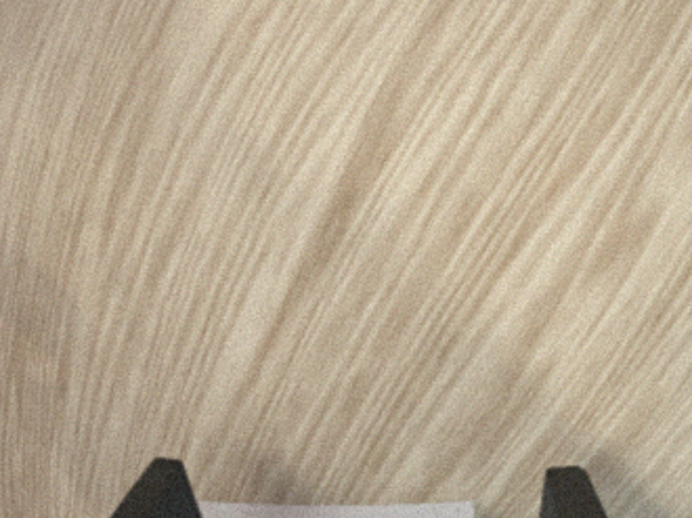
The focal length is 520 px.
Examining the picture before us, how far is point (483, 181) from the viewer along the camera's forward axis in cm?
11.1

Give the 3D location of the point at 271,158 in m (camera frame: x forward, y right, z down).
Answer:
(0.117, -0.017, -0.023)

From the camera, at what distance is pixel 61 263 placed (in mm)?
135

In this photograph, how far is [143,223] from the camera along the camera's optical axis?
0.13m

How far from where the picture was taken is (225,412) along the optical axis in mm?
138

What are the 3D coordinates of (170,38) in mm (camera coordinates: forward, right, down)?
(113, -43, -52)

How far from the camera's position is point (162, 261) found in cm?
12.9

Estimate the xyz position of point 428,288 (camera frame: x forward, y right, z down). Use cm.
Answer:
(11.9, 1.9, 0.7)

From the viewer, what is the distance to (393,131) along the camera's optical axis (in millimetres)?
111

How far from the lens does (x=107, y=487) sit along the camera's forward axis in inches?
6.18

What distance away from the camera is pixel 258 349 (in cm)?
13.1

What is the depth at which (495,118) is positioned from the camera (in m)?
0.11
